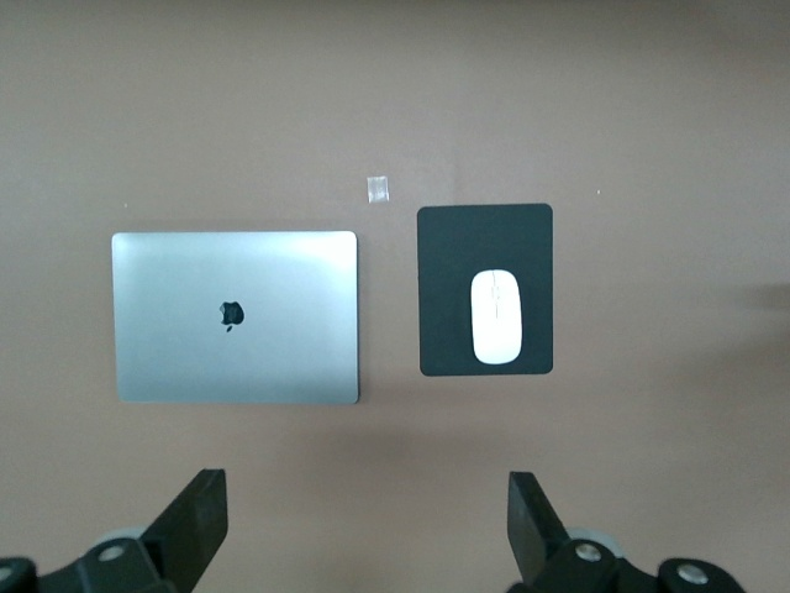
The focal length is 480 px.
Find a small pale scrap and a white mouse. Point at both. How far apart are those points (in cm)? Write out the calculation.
Small pale scrap: pixel (377, 184), depth ≈ 57.2 cm
White mouse: pixel (495, 287), depth ≈ 57.2 cm
Gap in the image plane ≈ 18.7 cm
Depth gap = 57.2 − 57.2 = 0.0 cm
Straight-line distance = √(gap in the image plane² + depth gap²) = √(18.7² + 0.0²) = 18.7 cm
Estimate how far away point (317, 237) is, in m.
0.570
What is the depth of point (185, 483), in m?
0.607
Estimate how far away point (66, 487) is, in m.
0.614
